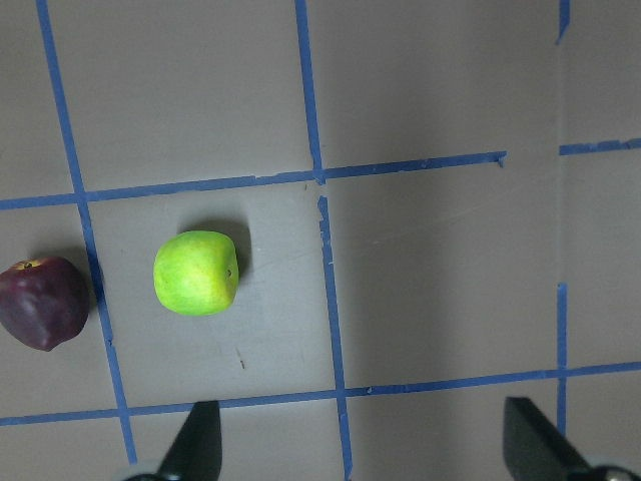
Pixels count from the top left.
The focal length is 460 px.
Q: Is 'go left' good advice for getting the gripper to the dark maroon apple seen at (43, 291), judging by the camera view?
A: yes
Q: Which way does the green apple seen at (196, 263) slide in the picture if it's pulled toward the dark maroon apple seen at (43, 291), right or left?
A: left
